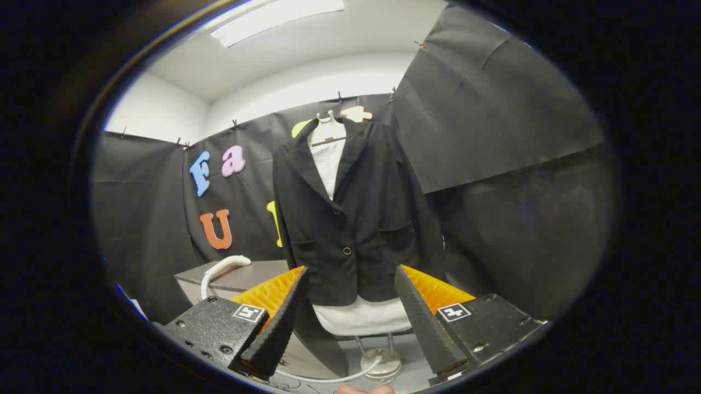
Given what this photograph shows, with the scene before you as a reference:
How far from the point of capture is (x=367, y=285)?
434 millimetres

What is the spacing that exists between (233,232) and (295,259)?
2.451 feet

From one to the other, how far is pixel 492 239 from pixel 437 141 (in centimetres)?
50.8

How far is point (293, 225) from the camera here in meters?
0.48

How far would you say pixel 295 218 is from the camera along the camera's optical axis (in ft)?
1.57

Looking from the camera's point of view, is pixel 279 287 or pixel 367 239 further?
pixel 367 239

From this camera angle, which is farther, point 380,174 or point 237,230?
point 237,230

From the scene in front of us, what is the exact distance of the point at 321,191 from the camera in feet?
1.51

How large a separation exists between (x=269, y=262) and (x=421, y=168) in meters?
0.87

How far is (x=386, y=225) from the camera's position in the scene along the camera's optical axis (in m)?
0.45

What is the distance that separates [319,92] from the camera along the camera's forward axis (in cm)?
105.2

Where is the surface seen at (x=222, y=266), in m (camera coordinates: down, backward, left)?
(0.283, -0.466, 0.494)

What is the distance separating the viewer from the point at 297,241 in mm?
471

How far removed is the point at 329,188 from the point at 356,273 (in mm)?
283

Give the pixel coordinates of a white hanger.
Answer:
[327, 121]

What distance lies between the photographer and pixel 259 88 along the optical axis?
1046 mm

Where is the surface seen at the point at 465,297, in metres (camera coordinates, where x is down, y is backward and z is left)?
(0.072, -0.079, -0.071)

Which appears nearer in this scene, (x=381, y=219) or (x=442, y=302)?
(x=442, y=302)
